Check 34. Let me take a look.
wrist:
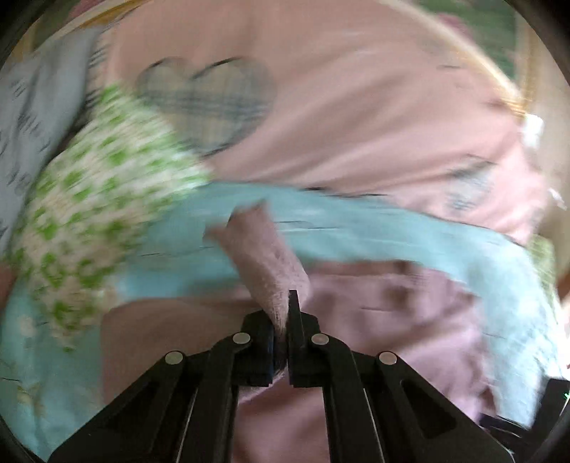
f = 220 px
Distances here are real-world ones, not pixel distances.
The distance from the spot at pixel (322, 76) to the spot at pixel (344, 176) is 165 mm.
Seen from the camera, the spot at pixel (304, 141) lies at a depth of 289 mm.
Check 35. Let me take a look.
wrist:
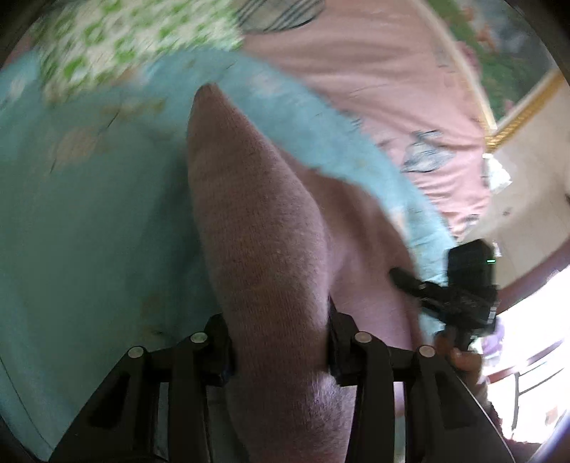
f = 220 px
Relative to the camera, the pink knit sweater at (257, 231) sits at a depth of 91 mm.
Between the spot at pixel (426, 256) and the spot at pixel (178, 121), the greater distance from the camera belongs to the spot at pixel (426, 256).
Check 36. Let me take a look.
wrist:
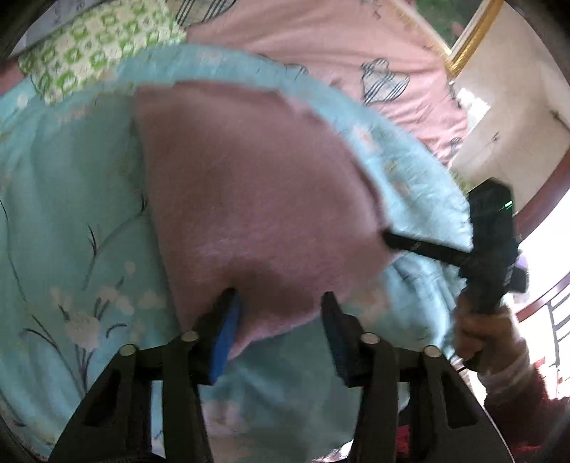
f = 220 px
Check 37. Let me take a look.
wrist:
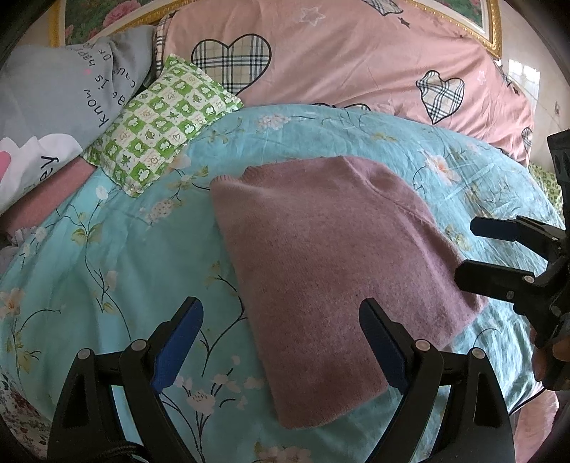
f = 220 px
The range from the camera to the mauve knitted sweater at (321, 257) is 165 mm.
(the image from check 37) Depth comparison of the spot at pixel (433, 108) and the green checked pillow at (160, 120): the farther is the spot at pixel (433, 108).
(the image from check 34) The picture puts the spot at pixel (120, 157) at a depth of 206 mm.
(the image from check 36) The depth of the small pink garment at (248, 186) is 127 mm.
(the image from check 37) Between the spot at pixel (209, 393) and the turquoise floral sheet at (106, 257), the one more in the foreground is the spot at pixel (209, 393).
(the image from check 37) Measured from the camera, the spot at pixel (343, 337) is 132 mm away.
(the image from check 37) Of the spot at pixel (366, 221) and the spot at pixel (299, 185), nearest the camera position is the spot at pixel (366, 221).
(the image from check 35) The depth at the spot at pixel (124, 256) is 113 mm.
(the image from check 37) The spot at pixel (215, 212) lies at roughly 249 mm from the camera.
